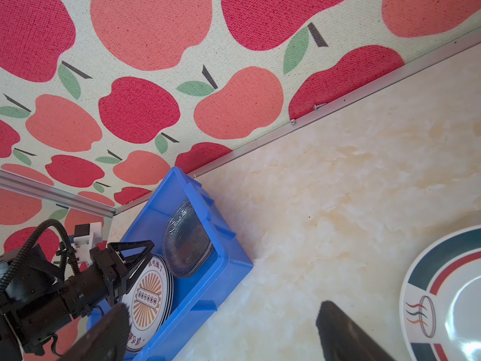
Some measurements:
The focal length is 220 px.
Suppose two grippers wait at opposite side edges of the image. Which one, right or left, has the shorter reach to the green-rimmed plate at (x=468, y=291)?
Answer:
Right.
Suppose the picture is shown in a mirror. Does the green-rimmed plate at (x=468, y=291) then appear on the left?
Answer:
Yes.
